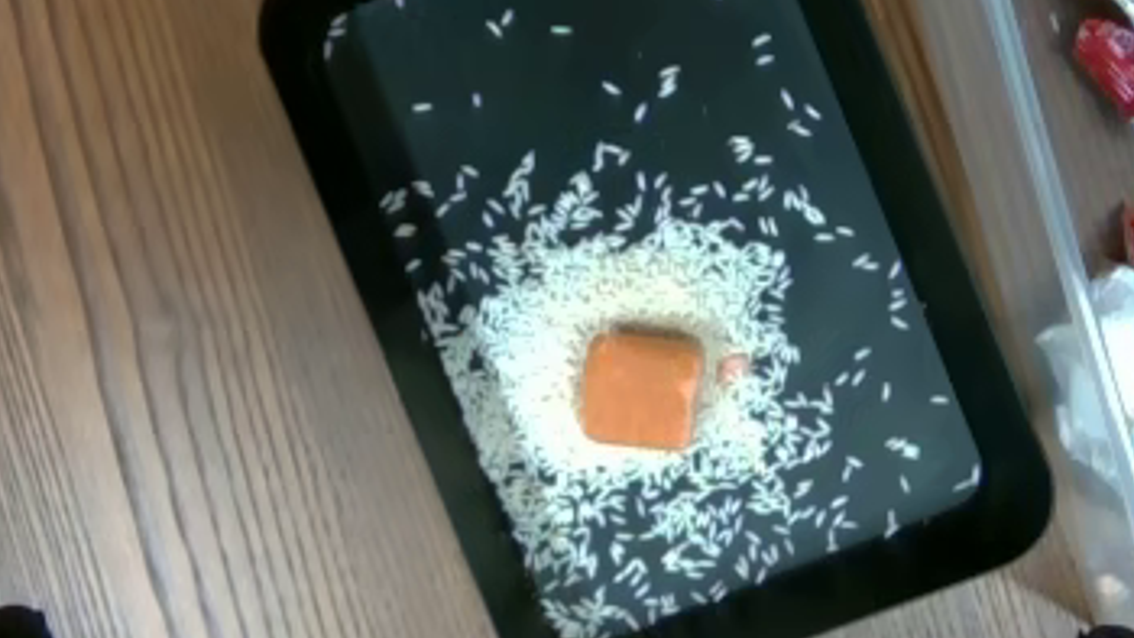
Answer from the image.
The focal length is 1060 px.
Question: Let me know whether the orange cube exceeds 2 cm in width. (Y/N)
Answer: Y

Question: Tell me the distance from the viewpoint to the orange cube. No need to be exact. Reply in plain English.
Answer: It's 36 cm away.

